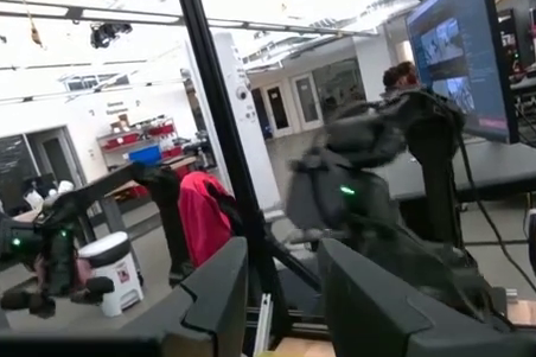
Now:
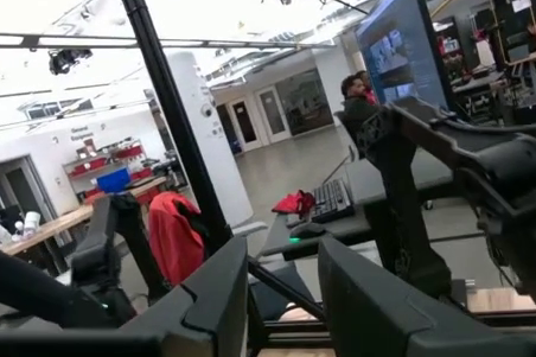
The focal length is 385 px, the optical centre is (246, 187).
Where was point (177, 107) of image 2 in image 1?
[219, 87]
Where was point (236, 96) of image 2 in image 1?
[271, 81]
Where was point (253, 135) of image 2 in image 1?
[285, 122]
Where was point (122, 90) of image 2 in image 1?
[159, 68]
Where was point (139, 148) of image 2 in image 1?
[171, 127]
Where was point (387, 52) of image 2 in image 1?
[439, 42]
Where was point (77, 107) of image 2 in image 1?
[114, 82]
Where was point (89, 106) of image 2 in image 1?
[126, 81]
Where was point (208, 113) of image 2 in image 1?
[242, 96]
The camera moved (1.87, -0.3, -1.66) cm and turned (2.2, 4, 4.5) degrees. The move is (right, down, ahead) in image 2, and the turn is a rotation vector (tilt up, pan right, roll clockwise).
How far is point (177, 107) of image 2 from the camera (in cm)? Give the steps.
Same point in image 1: (219, 87)
Lens distortion: small
Without the rotation = (219, 87) rotated by (-2.2, -4, -4.5) degrees = (185, 105)
Disparity in x = 185 − 177 = 8 px, too small to triangulate
Depth ≈ 77.0 cm
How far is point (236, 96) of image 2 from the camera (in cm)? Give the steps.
Same point in image 1: (271, 81)
Lens distortion: small
Without the rotation = (271, 81) rotated by (-2.2, -4, -4.5) degrees = (236, 96)
Disparity in x = 236 − 236 = 0 px, too small to triangulate
Depth ≈ 558.2 cm
